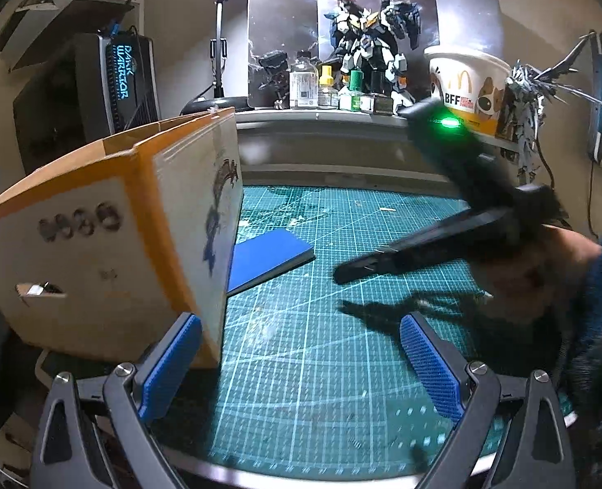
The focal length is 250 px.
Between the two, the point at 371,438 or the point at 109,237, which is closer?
the point at 109,237

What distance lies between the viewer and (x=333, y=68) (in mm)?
403

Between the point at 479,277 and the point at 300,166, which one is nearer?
the point at 479,277

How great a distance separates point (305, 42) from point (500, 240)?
1.732 ft

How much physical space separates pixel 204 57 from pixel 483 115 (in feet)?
2.034

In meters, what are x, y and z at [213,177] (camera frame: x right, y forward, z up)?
(-0.078, 0.213, 0.060)

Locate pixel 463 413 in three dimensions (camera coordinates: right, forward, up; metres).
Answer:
(0.046, 0.049, -0.047)

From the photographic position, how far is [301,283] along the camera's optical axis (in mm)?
252

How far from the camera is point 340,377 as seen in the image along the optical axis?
0.165 m

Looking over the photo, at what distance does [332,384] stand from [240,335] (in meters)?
0.086

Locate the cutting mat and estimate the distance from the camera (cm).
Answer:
(310, 360), 17.8 cm

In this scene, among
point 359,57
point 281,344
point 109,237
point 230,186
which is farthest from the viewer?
point 359,57

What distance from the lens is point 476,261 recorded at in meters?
0.123

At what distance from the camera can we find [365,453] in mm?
114

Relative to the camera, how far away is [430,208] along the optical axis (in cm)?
39.8

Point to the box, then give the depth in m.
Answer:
(108,249), 0.097 m

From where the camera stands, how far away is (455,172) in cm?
12.9

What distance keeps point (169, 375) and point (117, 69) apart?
0.541 metres

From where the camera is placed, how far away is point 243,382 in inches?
6.39
